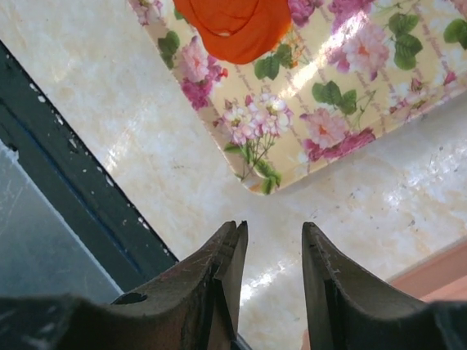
From the hand's current position, the floral tray at (384, 49) is to the right.
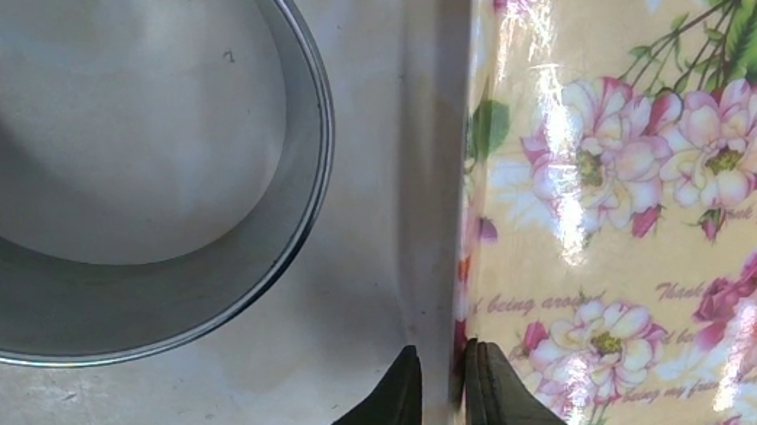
From the hand's current position, the floral tray at (704, 60) is to the right.
